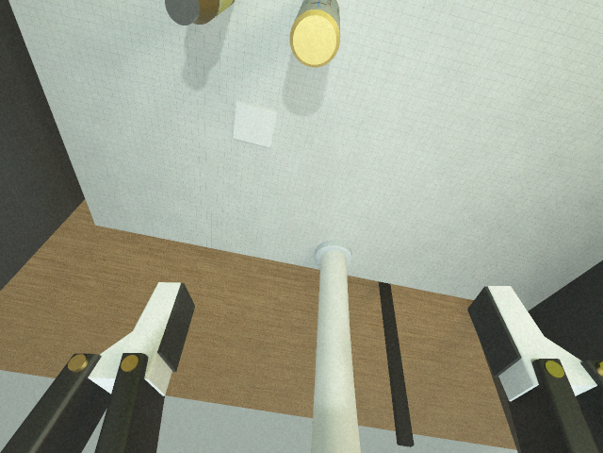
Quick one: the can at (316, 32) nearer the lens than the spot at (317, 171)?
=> Yes.
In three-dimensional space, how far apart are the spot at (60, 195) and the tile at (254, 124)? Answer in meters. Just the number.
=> 0.539
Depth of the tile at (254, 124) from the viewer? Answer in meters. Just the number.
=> 0.525
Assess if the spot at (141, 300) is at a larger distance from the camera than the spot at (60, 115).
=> Yes.
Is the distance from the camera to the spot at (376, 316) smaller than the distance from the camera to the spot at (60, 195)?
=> No.
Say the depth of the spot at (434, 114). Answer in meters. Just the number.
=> 0.493
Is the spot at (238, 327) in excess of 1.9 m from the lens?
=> Yes.
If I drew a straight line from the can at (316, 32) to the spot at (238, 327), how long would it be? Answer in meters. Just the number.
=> 2.395
